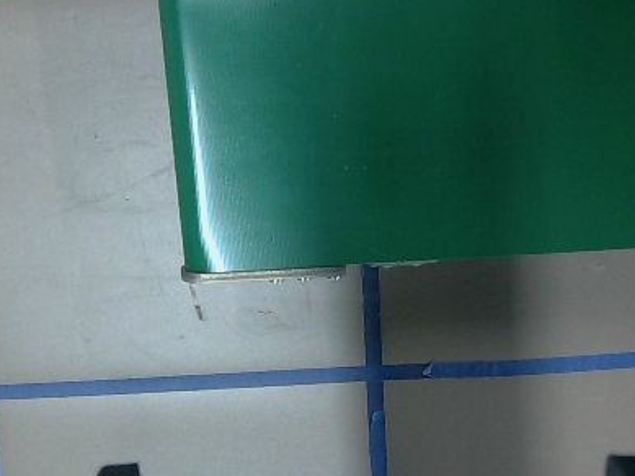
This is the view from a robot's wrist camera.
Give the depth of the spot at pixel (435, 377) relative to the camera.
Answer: 458mm
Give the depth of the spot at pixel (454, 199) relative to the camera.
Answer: 359mm
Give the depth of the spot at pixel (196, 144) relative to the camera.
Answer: 354mm
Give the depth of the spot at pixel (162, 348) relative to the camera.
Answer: 454mm
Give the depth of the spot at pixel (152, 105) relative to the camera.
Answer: 420mm
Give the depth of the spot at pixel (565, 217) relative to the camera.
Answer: 360mm
